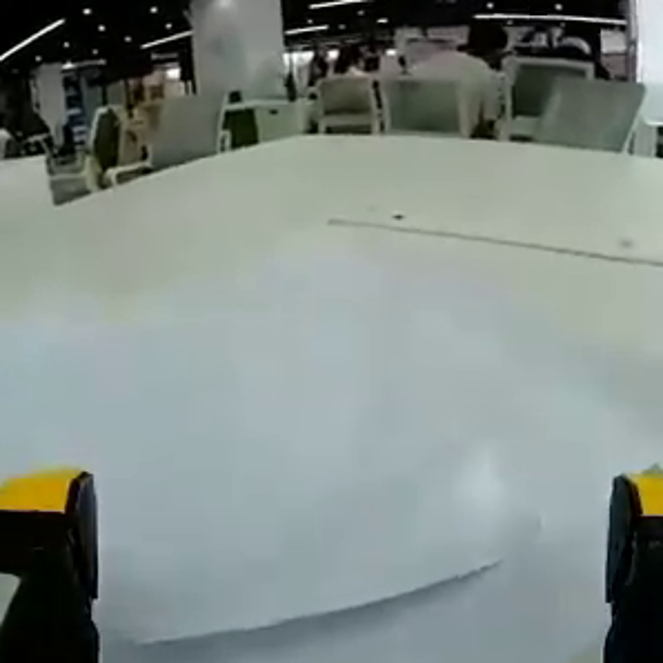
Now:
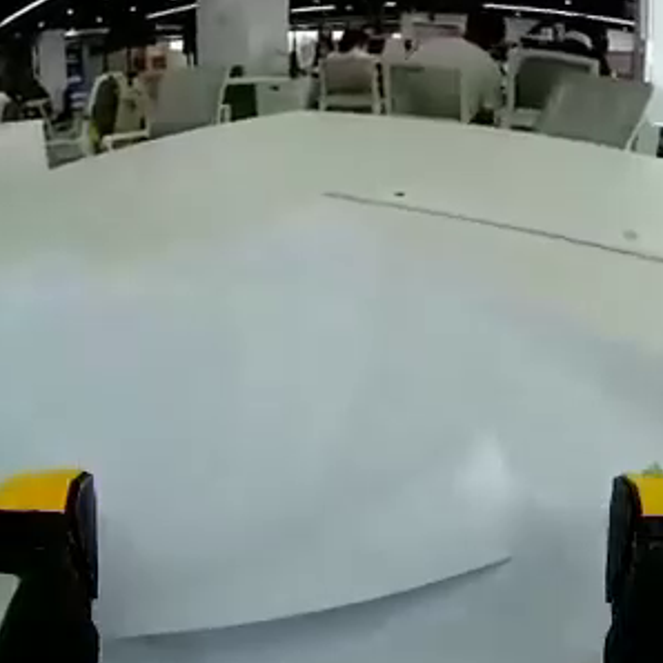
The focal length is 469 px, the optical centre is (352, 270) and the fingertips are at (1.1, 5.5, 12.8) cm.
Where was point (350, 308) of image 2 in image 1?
[349, 332]
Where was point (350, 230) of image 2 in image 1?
[349, 254]
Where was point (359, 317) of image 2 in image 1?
[358, 340]
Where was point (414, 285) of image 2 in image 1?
[412, 306]
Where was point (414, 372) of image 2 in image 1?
[411, 390]
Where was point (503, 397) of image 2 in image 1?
[497, 409]
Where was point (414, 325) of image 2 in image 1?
[411, 346]
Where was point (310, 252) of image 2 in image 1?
[311, 280]
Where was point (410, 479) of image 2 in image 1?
[407, 490]
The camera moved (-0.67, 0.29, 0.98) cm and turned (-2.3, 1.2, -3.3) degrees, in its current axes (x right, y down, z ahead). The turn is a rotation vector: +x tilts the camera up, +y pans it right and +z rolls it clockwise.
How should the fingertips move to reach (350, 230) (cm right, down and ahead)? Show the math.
Same point in image 1: (349, 254)
Lens distortion: small
Corrected for the turn = (349, 254) rotated by (2.3, -1.2, 3.3) degrees = (341, 235)
Shift in x = 341 - 350 = -9 px, too small to triangulate
Depth ~ 33.1 cm
Right of the camera = (x - centre x) * depth / focal length = (350 - 352) * 33.1 / 469 = -0.1 cm
Down from the camera = (y - centre y) * depth / focal length = (230 - 270) * 33.1 / 469 = -2.8 cm
Offset = (right, down, depth) - fingertips = (-0.1, -2.8, 33.1) - (1.1, 5.5, 12.8) = (-1.2, -8.3, 20.3) cm
Is that point where the fingertips would close? no
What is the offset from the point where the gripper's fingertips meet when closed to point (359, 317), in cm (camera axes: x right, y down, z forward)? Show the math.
Same point in image 1: (358, 340)
Lens distortion: small
Corrected for the turn = (358, 340) rotated by (2.3, -1.2, 3.3) degrees = (345, 321)
Shift in x = 345 - 359 = -14 px
Pixels from centre = 345 - 352 = -7 px
Depth = (focal length * move right - pixels from centre * move ahead) / shift = (469 * (-0.67) - (-7) * 0.98) / (-14) = (-314.23 - (-6.86)) / (-14) = -307.37 / (-14) = 22.0 cm
Right of the camera = (x - centre x) * depth / focal length = (359 - 352) * 22.0 / 469 = 0.3 cm
Down from the camera = (y - centre y) * depth / focal length = (317 - 270) * 22.0 / 469 = 2.2 cm
Offset = (right, down, depth) - fingertips = (0.3, 2.2, 22.0) - (1.1, 5.5, 12.8) = (-0.8, -3.3, 9.2) cm
Is that point where the fingertips would close? no
